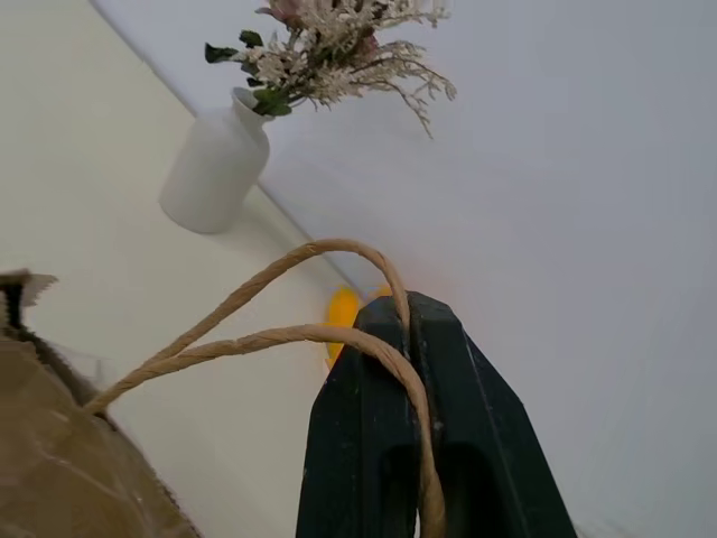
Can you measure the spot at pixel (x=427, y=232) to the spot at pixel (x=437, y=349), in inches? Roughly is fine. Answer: about 18 inches
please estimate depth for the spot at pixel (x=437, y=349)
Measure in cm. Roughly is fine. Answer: about 7 centimetres
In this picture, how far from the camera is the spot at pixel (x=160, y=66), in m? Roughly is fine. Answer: about 0.64 metres
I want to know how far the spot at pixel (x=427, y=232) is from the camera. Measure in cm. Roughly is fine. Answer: about 53 centimetres
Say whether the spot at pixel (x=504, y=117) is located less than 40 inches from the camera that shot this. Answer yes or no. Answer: yes
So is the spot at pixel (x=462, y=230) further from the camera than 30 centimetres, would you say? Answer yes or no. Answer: yes
